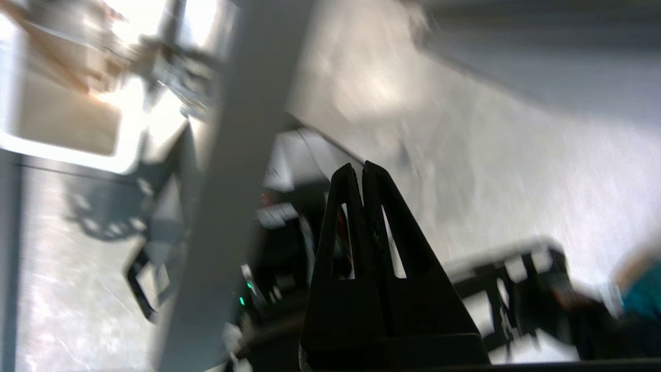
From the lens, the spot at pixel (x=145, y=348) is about 986 mm away.
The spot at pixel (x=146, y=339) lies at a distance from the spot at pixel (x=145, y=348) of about 31 mm.
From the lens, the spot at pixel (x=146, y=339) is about 979 mm away.
